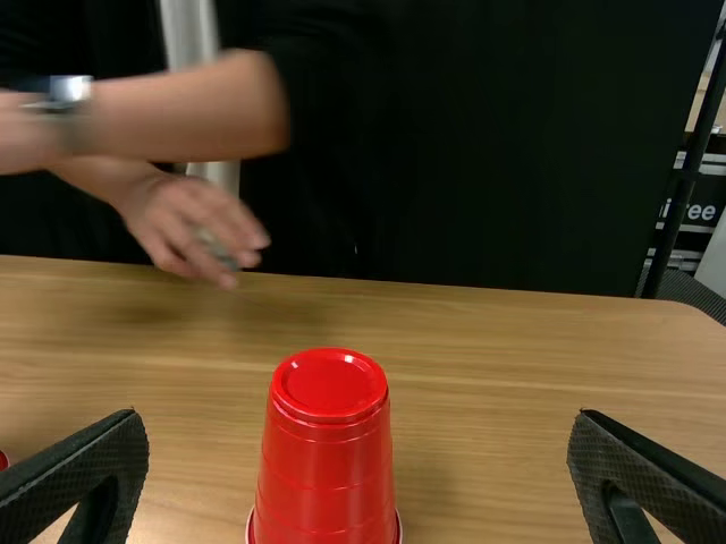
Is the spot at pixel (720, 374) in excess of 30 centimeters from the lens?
yes

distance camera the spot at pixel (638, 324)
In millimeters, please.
559 millimeters

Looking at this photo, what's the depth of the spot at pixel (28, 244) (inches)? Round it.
29 inches

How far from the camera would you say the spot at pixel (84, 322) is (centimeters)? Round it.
49 centimeters

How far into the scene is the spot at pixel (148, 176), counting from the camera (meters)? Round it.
0.45 meters

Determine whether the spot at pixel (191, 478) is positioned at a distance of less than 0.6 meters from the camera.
yes

